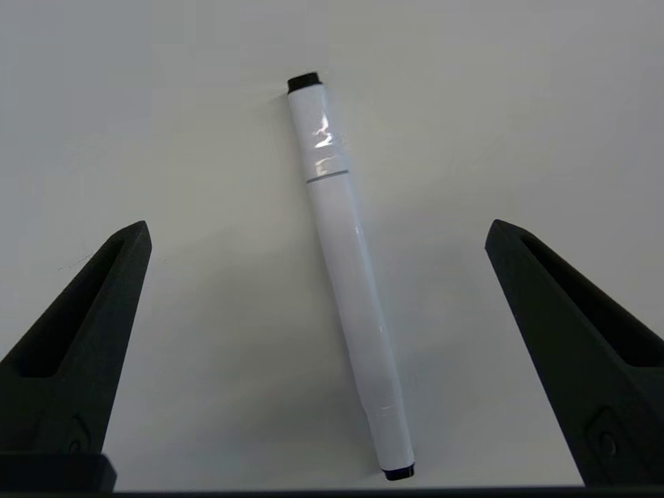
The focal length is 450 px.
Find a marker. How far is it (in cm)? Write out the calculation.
Position in the image: (326, 164)
Edge pixels: (331, 281), (372, 271)
Span in pixels = sqrt((372 - 331)**2 + (281 - 271)**2) = 42 px
True span ~ 1.6 cm
Depth = focal length * true span / span in pixels = 450 * 1.6 / 42 = 17.1 cm
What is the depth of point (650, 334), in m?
0.08
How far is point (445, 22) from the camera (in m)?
0.17
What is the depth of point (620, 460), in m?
0.07
